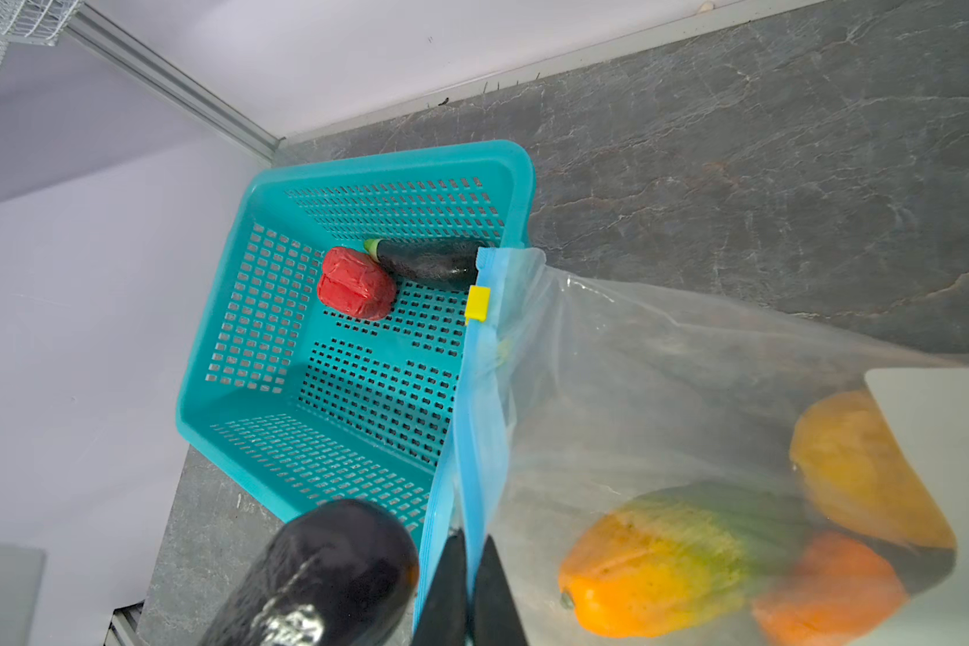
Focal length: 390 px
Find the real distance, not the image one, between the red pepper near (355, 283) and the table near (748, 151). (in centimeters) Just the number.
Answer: 32.7
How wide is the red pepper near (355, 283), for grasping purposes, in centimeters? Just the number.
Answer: 7.8
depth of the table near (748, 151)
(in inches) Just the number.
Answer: 10.4
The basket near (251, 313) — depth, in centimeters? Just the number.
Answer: 44.0
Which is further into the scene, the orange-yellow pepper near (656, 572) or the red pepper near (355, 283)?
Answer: red pepper
